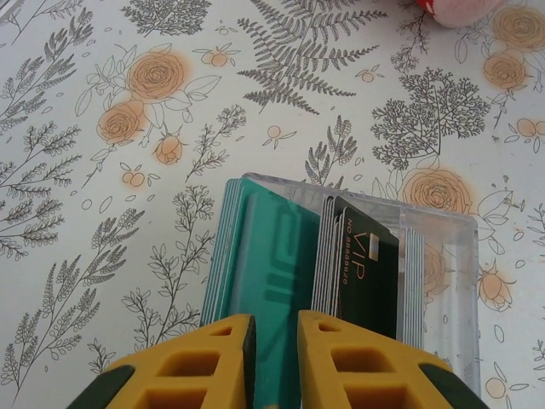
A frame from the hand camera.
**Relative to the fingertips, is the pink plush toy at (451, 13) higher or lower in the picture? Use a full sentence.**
In the picture, the pink plush toy at (451, 13) appears higher than the fingertips.

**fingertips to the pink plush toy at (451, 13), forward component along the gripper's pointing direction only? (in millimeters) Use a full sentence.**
The pink plush toy at (451, 13) lies ahead of the gripper tips, along the gripper axis, by 154 mm.

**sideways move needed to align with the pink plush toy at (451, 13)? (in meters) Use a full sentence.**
The lateral shift required before the jaws line up with the pink plush toy at (451, 13) is 0.103 m right.

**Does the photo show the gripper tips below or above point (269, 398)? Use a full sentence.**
The gripper tips appear above point (269, 398) in the photo.

